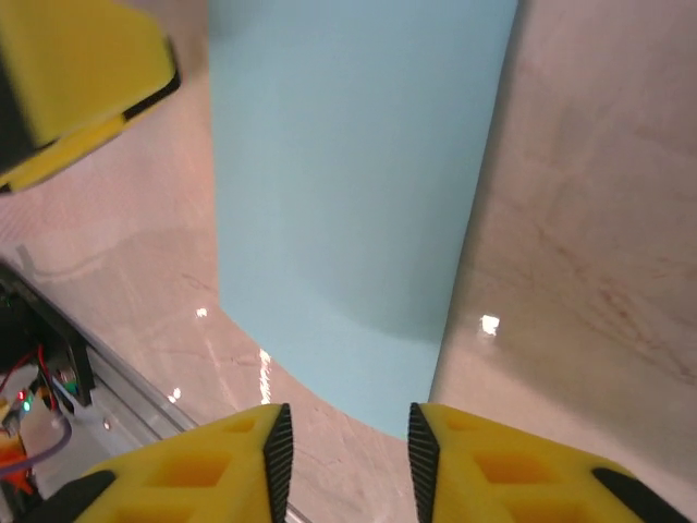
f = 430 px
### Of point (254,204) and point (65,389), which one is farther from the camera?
point (65,389)

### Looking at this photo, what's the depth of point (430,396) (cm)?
12.1 centimeters

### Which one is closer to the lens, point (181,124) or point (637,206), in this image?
point (637,206)

